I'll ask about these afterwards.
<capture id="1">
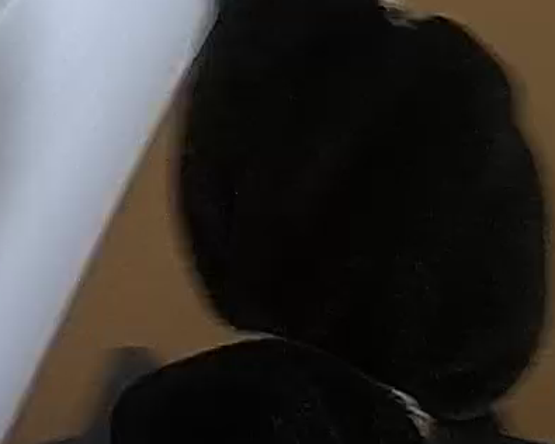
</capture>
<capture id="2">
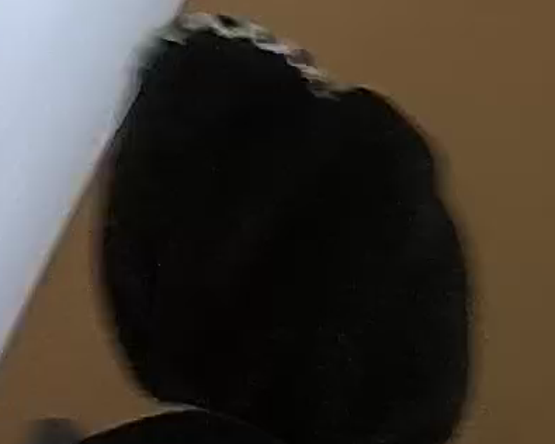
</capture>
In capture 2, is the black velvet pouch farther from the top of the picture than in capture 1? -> yes
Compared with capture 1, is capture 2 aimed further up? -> yes
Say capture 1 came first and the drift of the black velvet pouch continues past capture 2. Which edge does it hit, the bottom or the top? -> the bottom
